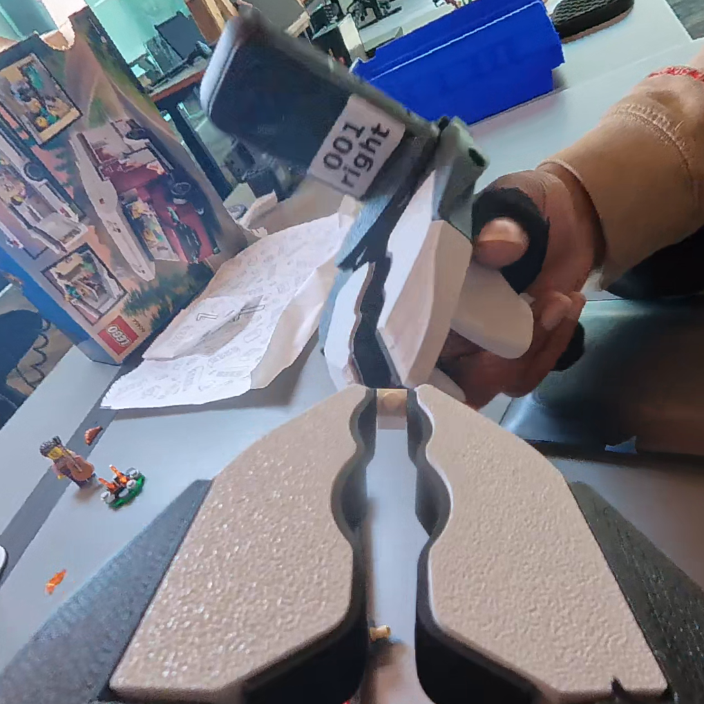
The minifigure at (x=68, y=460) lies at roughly 440 mm from the camera.
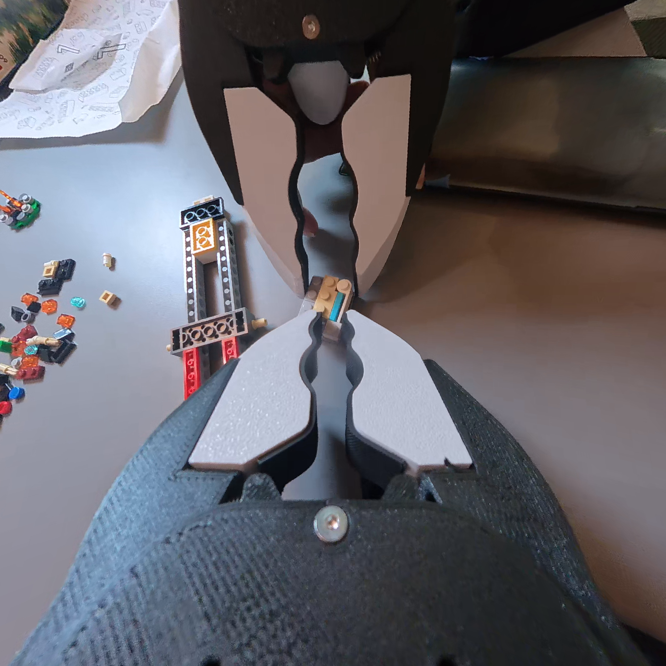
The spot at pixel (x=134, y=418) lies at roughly 169 mm from the camera.
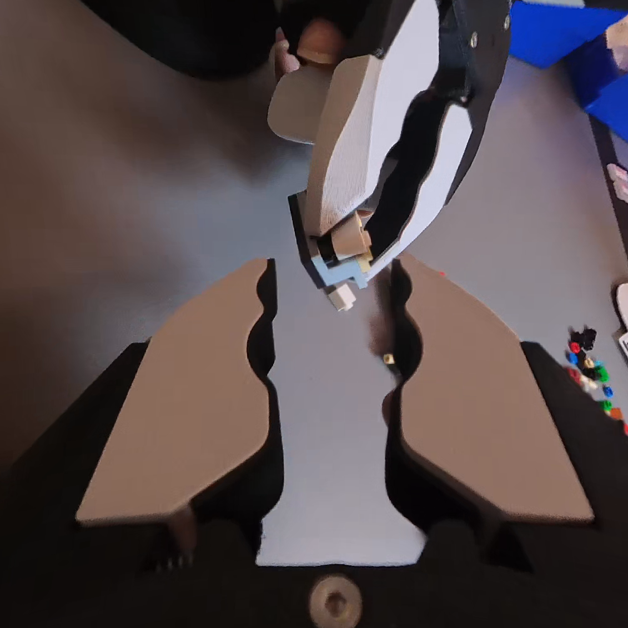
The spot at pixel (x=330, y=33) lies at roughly 150 mm from the camera.
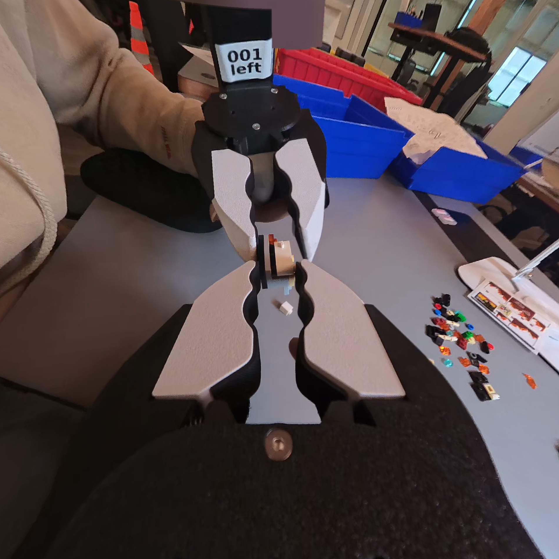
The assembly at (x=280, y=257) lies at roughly 136 mm from the camera.
